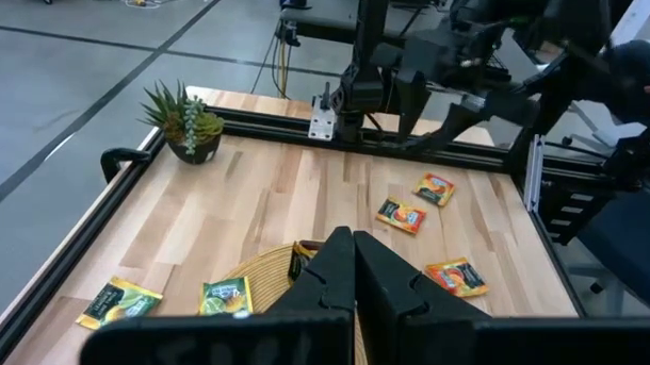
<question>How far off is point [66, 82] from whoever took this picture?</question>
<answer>Somewhere near 2.41 m.</answer>
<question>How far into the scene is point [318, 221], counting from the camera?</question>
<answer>I'd estimate 0.58 m.</answer>
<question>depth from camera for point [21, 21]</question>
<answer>Its depth is about 3.03 m.</answer>
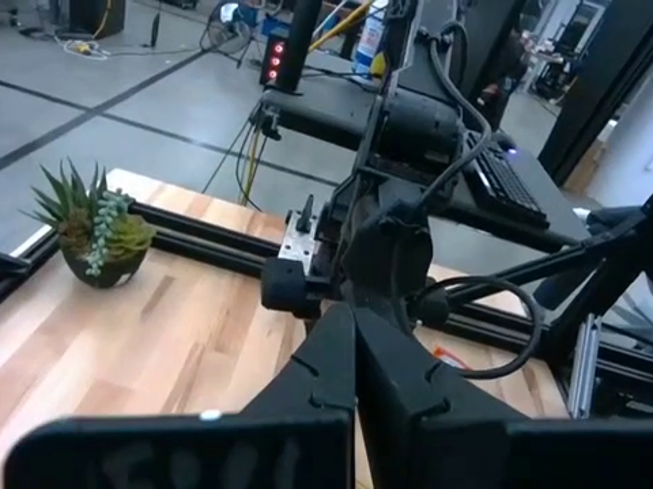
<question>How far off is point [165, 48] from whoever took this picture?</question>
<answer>Somewhere near 4.30 m.</answer>
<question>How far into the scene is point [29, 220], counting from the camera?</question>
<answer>I'd estimate 1.85 m.</answer>
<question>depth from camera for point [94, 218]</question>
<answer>Its depth is about 0.50 m.</answer>
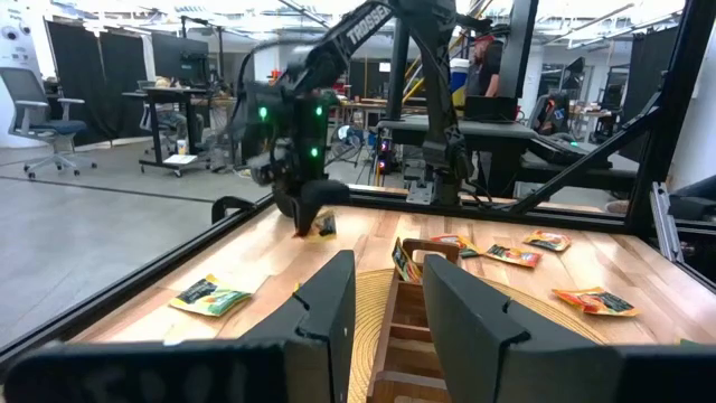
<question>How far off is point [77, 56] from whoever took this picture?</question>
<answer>Somewhere near 3.80 m.</answer>
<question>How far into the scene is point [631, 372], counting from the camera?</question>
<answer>I'd estimate 0.04 m.</answer>
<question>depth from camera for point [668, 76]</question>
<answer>Its depth is about 0.60 m.</answer>
